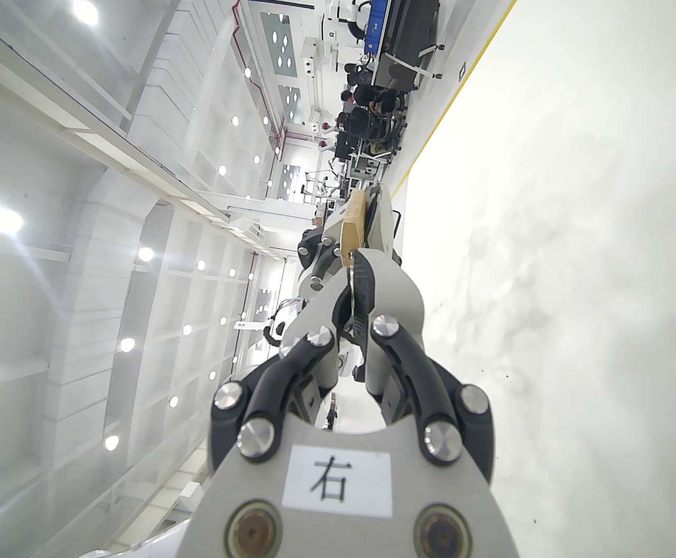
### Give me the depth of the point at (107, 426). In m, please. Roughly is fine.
3.99 m.

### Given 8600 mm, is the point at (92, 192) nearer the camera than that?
Yes.

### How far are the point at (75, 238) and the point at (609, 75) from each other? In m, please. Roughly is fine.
5.18 m.

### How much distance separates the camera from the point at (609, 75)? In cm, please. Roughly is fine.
17 cm.

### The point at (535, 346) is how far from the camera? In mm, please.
222 mm.

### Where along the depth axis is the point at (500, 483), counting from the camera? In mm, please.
231 mm.

